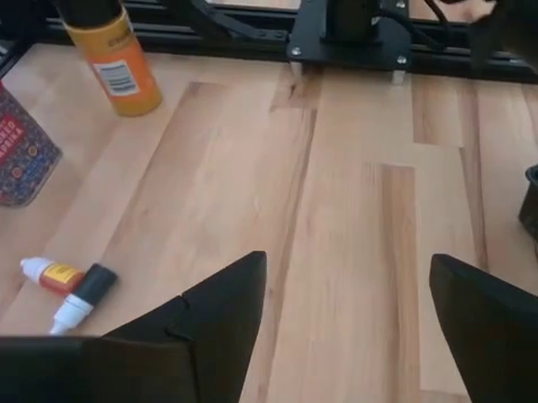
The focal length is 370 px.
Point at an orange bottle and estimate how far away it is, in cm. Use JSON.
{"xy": [95, 18], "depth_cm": 27.4}
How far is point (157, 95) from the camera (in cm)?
35.0
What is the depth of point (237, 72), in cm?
38.6
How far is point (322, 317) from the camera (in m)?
0.24
